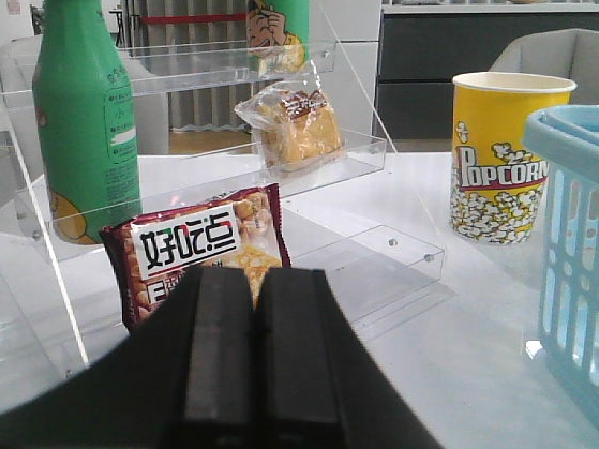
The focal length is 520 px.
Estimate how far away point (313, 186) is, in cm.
48.9
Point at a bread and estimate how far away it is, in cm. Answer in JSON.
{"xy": [298, 129], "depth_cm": 48.0}
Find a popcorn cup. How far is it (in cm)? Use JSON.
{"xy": [505, 156], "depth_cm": 54.6}
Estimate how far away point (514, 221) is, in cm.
57.5
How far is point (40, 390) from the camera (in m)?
0.382
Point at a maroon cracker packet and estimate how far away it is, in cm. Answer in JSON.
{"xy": [197, 253], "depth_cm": 36.7}
